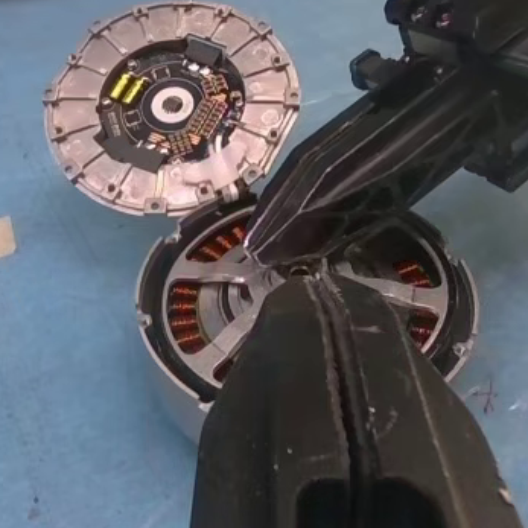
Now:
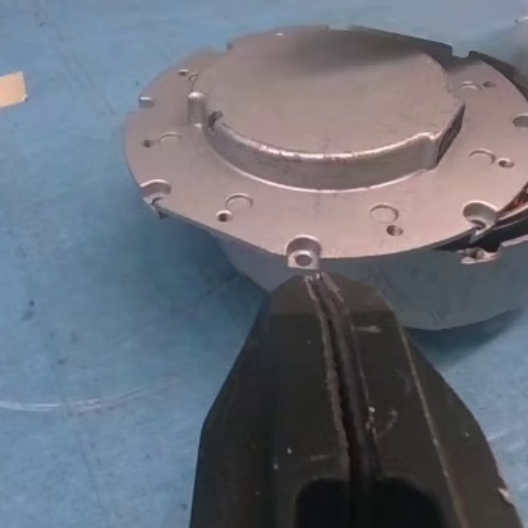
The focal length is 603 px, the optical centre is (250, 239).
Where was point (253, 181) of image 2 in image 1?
hidden
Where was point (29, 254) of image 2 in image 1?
[30, 442]
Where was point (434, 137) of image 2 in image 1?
hidden
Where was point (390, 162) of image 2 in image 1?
hidden
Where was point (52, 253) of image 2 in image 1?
[51, 439]
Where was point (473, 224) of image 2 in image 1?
hidden
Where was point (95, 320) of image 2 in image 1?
[96, 516]
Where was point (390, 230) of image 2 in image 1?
hidden
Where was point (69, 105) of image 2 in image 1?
[57, 257]
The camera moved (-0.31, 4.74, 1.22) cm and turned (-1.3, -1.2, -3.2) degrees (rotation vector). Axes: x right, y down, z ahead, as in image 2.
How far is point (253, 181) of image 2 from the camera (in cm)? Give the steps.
Same point in image 1: hidden, so can't triangulate
Depth by eye ≈ 12.3 cm
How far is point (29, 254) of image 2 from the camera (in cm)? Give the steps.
Same point in image 1: (30, 442)
Lens distortion: small
Corrected for the turn = (30, 442) rotated by (1.3, 1.2, 3.2) degrees = (35, 413)
Parallax in y = 413 − 254 = 159 px
Pixels from centre = 413 − 239 = 174 px
Depth = (focal length × move down − pixels from centre × move ahead) / parallax = (603 × 4.74 − 174 × 1.22) / 159 = (2858.22 − 212.28) / 159 = 2645.94 / 159 = 16.6 cm
